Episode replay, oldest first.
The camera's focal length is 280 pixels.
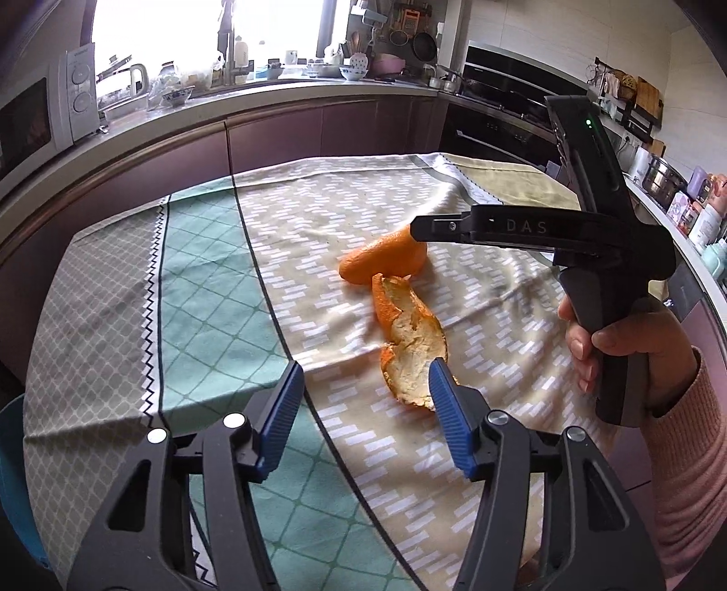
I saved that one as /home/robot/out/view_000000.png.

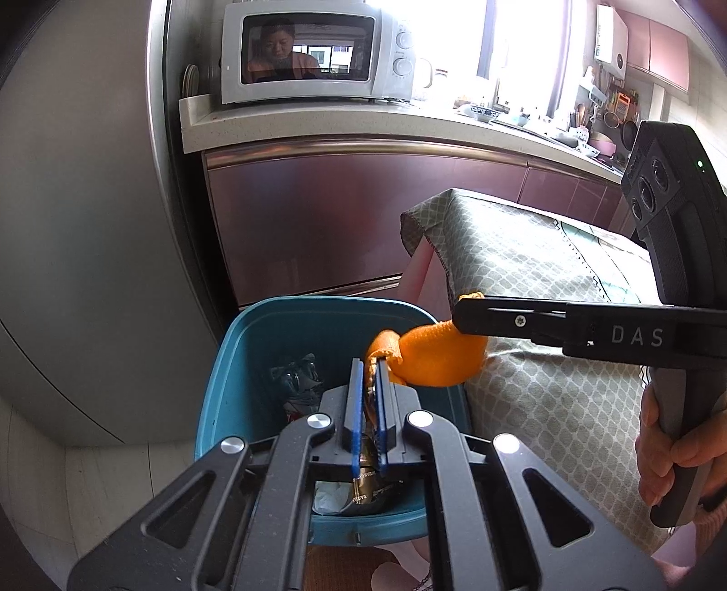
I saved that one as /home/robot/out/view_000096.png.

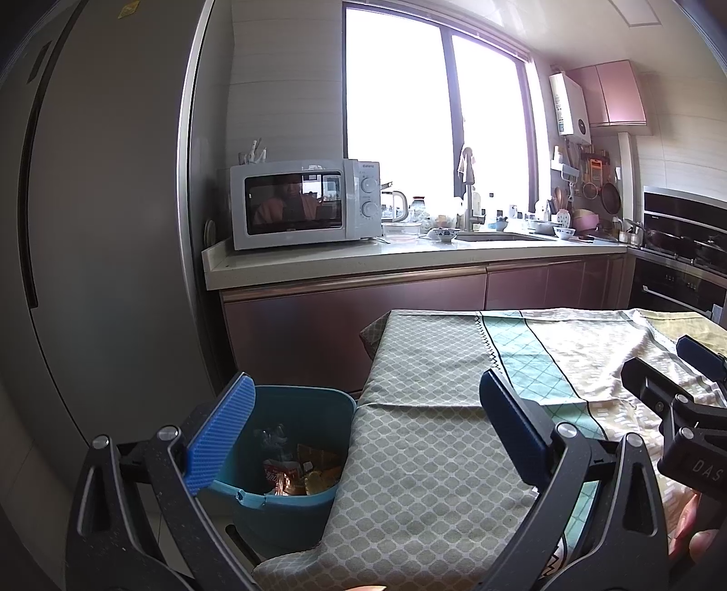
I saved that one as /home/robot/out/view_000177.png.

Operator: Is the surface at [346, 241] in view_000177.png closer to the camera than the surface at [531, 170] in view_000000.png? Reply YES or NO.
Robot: NO
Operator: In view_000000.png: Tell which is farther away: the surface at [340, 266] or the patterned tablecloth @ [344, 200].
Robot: the patterned tablecloth @ [344, 200]
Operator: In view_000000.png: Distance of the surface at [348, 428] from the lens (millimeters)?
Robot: about 132 mm
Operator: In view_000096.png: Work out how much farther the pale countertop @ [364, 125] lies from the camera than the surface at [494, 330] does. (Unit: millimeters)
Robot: about 266 mm
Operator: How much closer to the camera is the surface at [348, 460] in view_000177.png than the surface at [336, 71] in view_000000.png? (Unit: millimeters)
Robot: 818 mm
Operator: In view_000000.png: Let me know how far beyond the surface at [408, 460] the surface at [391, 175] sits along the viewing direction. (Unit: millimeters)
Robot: about 241 mm
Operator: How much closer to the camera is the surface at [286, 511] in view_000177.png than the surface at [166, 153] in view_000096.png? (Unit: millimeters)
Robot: 70 mm
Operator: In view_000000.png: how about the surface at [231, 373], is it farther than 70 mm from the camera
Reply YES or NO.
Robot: YES
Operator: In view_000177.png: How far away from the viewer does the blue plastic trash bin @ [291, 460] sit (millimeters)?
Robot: about 357 mm
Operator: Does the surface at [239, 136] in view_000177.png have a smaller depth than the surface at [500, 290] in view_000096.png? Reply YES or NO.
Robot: NO
